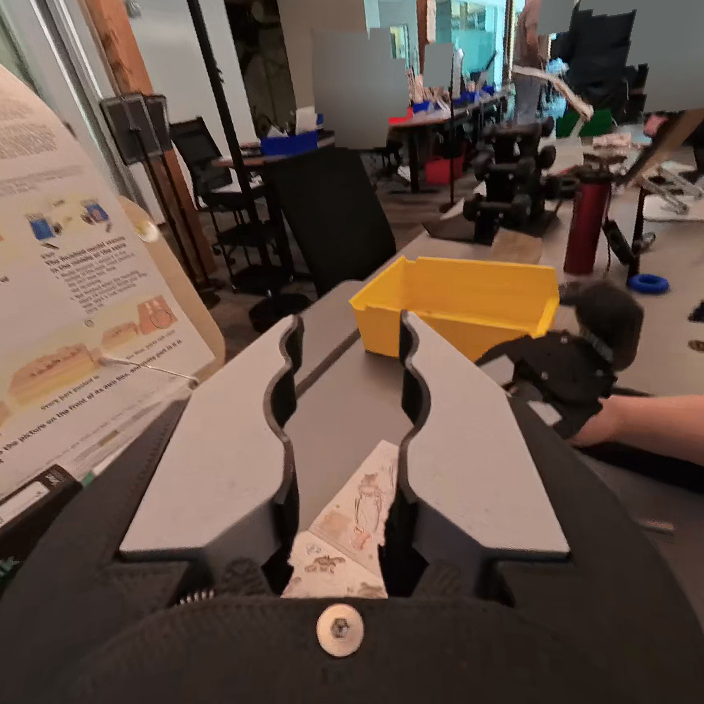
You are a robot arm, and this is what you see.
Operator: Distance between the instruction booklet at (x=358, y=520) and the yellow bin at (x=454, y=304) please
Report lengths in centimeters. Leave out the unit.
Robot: 48.8
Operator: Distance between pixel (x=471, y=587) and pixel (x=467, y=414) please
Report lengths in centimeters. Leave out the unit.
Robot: 3.4
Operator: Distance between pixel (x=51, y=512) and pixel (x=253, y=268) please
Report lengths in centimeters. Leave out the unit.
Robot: 274.1
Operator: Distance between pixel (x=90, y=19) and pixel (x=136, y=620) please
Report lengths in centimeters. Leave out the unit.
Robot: 332.8
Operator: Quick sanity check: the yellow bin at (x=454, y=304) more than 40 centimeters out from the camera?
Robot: Yes.
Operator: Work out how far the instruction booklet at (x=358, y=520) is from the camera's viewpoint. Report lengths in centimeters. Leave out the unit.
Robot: 43.5
